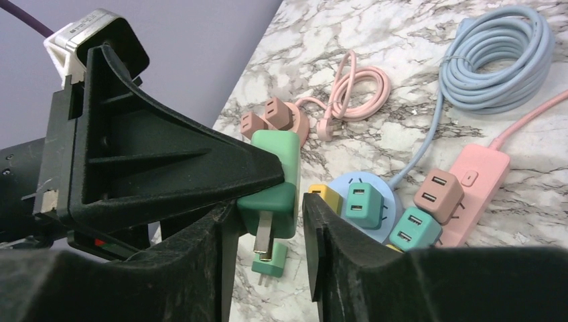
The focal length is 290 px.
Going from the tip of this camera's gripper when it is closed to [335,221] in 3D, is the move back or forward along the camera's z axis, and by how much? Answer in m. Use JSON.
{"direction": "back", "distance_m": 0.047}

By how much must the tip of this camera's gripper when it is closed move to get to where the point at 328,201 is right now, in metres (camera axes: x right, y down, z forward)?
(0.056, 0.027, 0.190)

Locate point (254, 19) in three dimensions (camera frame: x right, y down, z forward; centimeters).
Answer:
(-8.5, -38.4, 77.3)

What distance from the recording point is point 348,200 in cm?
31.3

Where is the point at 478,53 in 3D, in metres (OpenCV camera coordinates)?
(0.231, -0.132, 0.345)

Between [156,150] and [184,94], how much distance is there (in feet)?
1.963

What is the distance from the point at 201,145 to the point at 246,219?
0.041m

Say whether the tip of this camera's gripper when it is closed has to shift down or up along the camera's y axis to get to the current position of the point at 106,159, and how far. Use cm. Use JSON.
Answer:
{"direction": "up", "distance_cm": 2.0}

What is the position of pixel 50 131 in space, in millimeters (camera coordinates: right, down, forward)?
(-110, -15, 135)

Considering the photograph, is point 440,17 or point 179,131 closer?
point 179,131

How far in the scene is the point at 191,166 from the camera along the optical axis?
0.427 ft

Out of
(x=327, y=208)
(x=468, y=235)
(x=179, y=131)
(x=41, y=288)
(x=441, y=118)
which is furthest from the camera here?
(x=441, y=118)

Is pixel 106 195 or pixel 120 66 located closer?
pixel 106 195

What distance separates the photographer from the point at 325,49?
56.9cm

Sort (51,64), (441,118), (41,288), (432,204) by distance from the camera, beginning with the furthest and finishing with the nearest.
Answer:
(51,64) → (441,118) → (432,204) → (41,288)

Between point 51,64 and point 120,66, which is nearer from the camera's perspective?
point 120,66

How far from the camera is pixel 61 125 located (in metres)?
0.135

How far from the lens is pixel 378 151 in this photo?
40.3 centimetres

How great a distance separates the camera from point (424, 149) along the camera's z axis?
348mm

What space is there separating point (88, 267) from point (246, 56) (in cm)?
80.6

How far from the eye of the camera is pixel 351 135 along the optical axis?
44.3 centimetres

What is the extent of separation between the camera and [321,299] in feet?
0.292

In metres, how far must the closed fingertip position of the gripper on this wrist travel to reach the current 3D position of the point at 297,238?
0.290

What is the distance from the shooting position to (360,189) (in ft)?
1.020

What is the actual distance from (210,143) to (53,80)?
553mm

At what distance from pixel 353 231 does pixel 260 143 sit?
0.074 m

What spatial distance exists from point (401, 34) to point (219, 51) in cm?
44.3
